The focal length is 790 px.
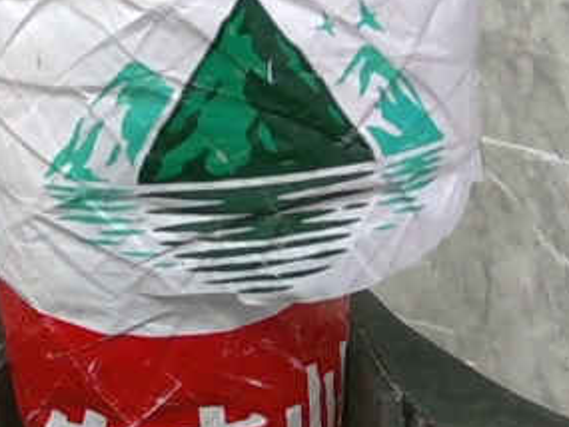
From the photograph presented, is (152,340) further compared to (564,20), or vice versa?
(564,20)

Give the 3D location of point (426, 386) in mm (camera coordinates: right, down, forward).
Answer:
(15, 18, 86)

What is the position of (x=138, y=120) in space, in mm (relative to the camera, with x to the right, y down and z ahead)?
(-13, -8, 69)

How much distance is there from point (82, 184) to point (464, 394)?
0.045 meters

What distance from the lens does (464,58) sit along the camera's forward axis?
3.25 inches

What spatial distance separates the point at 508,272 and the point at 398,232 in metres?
0.232

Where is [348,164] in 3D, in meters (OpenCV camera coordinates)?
(0.006, -0.005, 0.075)

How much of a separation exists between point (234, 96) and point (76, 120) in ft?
0.048

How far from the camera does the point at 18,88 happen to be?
0.071m

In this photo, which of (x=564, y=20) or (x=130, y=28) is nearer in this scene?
(x=130, y=28)

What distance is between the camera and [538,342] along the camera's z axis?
0.968 ft

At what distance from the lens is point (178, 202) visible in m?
0.071

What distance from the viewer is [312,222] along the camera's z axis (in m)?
0.075

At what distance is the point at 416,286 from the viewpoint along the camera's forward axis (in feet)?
0.985

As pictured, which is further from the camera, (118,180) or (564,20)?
(564,20)

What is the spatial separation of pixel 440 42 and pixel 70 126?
0.122 ft

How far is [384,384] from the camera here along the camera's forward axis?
0.087 meters

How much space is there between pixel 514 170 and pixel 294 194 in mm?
250

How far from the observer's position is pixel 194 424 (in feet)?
0.265

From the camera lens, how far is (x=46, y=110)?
70 mm

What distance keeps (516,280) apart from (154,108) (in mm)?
253
